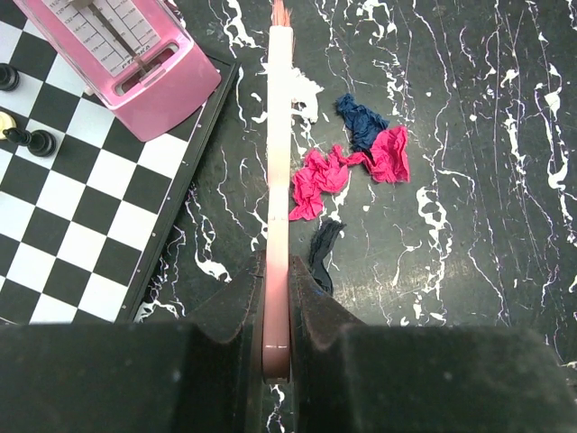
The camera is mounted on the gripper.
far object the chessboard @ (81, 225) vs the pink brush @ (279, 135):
chessboard
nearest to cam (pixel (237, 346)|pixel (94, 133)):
pixel (237, 346)
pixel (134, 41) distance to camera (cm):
23
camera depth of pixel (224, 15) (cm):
34
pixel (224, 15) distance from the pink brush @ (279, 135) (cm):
26
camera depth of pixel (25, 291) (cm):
32
